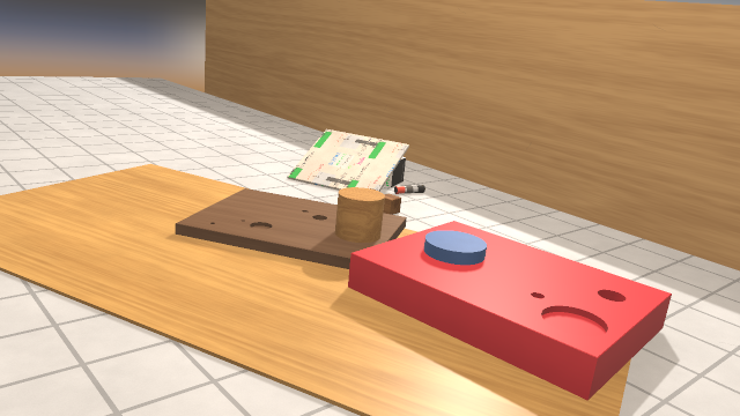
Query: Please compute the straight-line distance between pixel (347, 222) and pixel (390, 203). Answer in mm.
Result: 147
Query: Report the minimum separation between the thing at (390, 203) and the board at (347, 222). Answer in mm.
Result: 38
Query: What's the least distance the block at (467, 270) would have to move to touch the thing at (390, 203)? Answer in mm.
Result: 119
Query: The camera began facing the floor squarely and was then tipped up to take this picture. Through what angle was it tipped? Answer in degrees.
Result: 73
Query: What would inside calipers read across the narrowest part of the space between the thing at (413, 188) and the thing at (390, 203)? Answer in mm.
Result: 69
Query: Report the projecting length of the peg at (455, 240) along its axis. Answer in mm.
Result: 11
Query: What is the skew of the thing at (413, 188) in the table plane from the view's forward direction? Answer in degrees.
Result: 62
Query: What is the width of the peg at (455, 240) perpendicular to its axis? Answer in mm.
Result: 54
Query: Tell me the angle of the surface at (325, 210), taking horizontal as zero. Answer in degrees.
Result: 2
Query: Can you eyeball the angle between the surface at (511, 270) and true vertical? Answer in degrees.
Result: 90
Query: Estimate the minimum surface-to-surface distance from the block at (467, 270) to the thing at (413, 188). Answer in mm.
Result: 204
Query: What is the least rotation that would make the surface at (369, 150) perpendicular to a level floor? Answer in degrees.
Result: 62
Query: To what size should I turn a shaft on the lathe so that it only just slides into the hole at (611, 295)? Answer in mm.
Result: 22
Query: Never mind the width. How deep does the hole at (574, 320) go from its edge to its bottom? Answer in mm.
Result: 5
